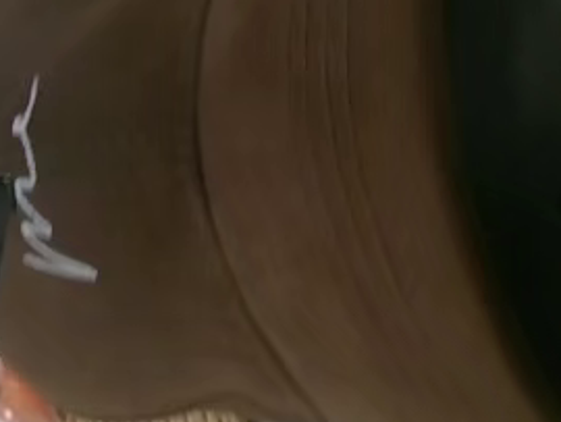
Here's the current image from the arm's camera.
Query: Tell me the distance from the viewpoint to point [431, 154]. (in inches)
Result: 3.6
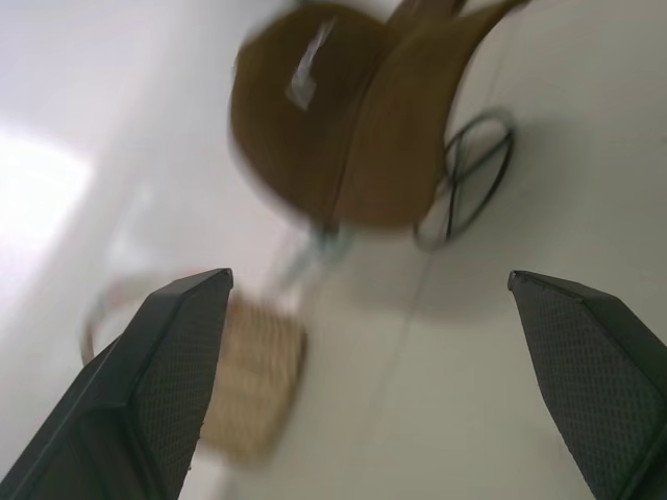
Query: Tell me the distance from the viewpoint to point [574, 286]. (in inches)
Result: 3.4
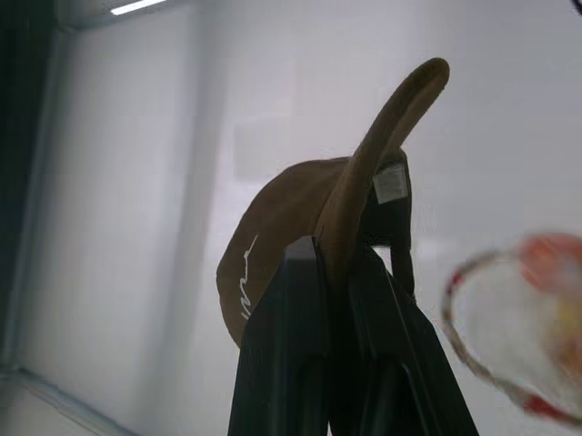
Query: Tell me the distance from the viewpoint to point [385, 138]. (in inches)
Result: 3.1
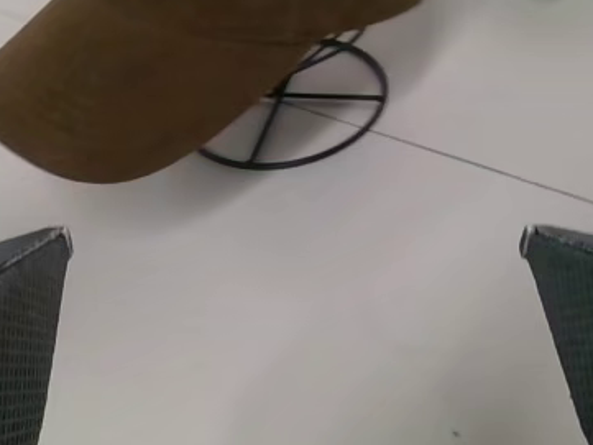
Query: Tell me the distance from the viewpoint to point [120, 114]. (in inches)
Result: 10.7
